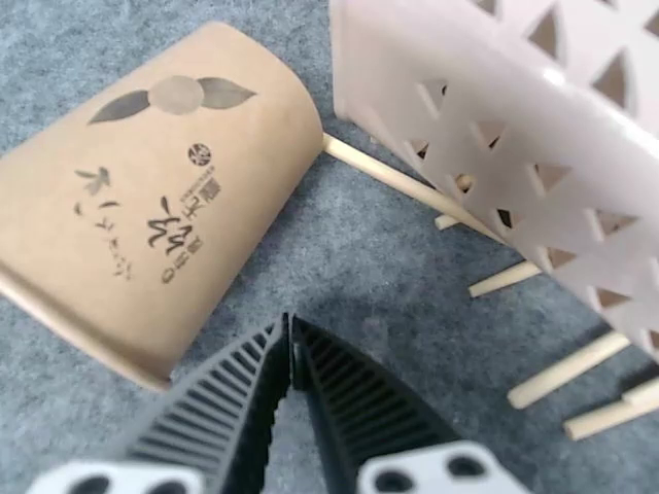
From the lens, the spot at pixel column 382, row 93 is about 13.2 cm away.
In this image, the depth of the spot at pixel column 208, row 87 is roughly 11.9 cm.
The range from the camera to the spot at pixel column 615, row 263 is 11.2 cm.
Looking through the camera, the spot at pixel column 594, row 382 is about 14.4 cm away.
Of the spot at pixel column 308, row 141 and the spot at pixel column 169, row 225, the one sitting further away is the spot at pixel column 308, row 141.
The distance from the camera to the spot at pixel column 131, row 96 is 11.4 cm.
